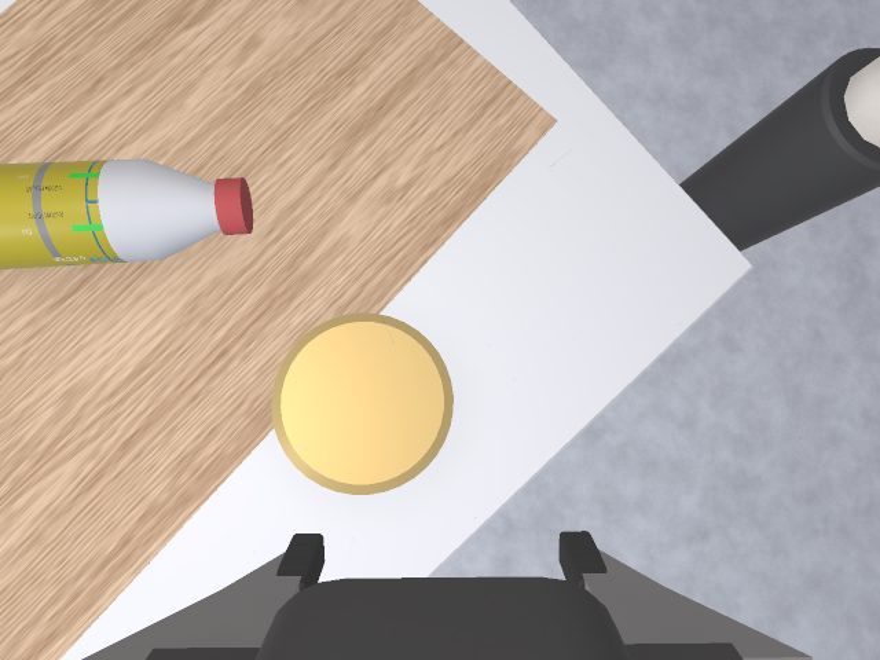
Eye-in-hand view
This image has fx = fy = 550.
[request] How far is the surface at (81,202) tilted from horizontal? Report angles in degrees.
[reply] about 11°
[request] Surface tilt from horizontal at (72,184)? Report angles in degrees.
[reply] about 10°
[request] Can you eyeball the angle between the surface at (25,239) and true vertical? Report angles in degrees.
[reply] about 43°
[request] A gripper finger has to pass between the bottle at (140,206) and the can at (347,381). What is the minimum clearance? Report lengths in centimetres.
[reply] about 8.2 centimeters
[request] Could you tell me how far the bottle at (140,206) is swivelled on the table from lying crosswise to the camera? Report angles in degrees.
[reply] about 5°
